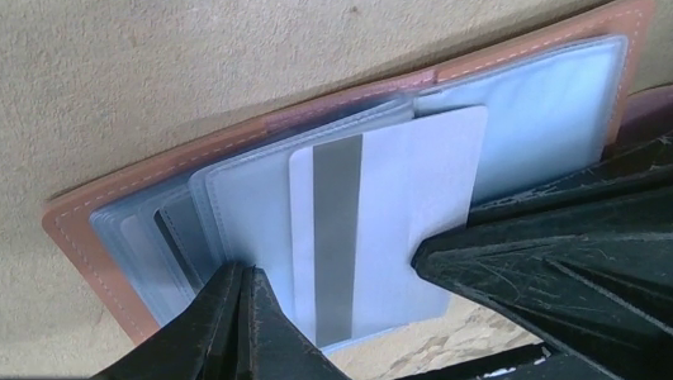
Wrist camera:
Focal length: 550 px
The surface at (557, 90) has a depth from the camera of 152 mm.
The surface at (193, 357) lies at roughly 81 mm from the camera.
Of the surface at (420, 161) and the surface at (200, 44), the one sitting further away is the surface at (420, 161).
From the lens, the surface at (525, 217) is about 162 mm away.
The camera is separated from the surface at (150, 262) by 139 mm.
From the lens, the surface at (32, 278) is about 138 mm away.
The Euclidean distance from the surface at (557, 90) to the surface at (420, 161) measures 41 mm.
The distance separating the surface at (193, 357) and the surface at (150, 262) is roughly 65 mm.
